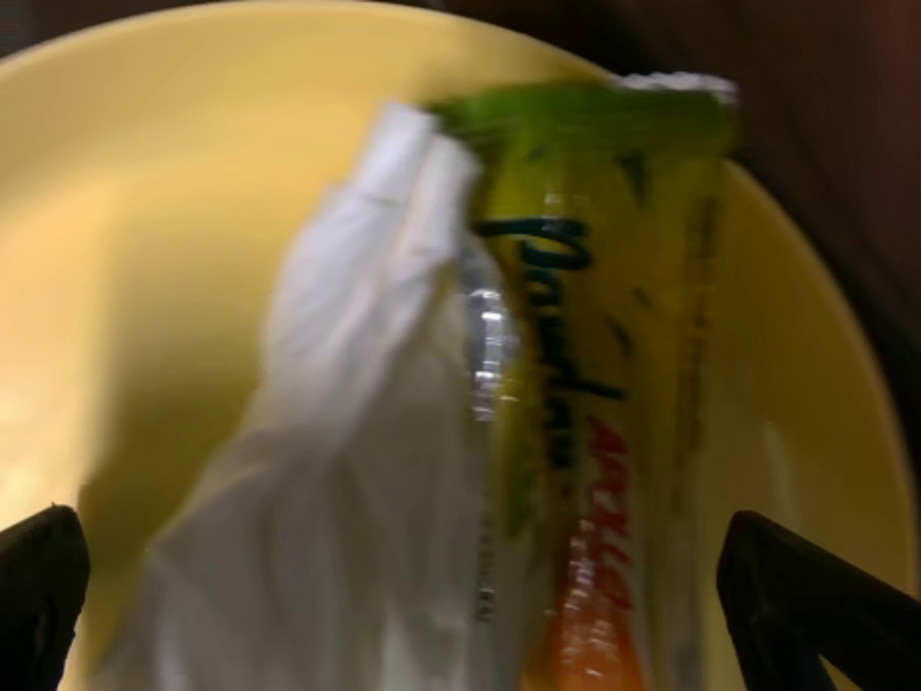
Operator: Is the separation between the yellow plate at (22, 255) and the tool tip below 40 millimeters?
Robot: No
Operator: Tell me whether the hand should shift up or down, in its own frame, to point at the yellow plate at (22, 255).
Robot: Up
